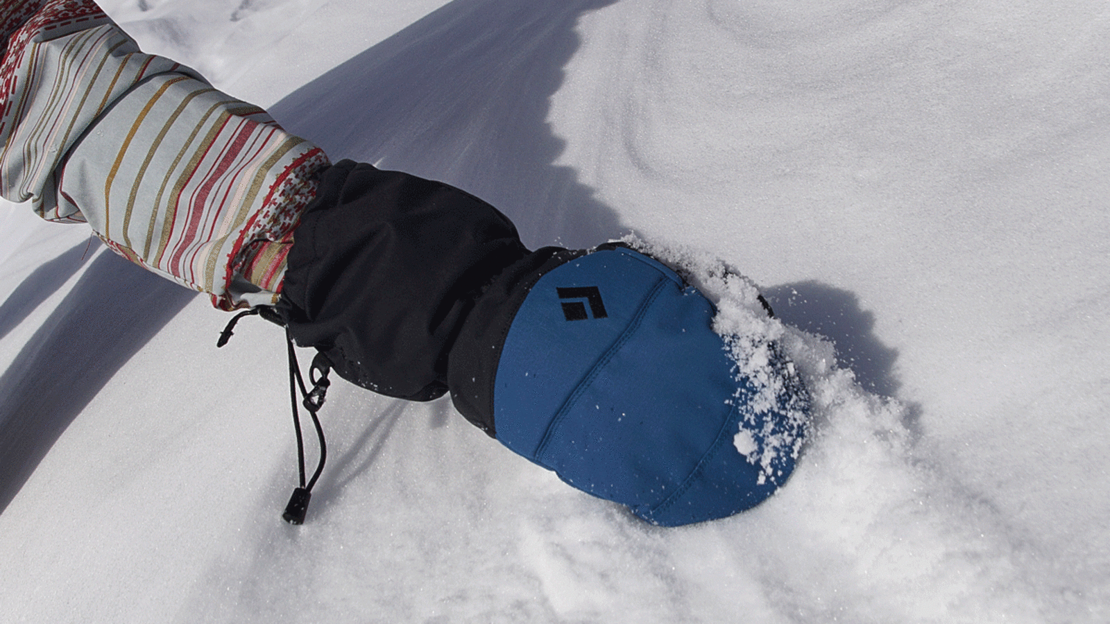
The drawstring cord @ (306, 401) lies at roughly 54.8cm from the camera.
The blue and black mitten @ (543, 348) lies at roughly 47.0cm from the camera.
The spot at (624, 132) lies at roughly 72.9cm from the camera.
